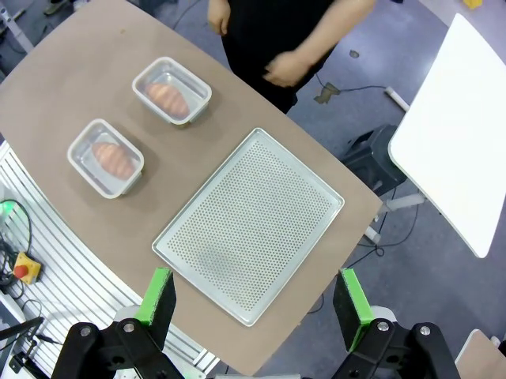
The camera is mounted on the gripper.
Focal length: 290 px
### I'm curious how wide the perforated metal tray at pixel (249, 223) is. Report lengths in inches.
About 16.2in.

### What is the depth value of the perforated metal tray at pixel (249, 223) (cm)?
About 69.0cm.

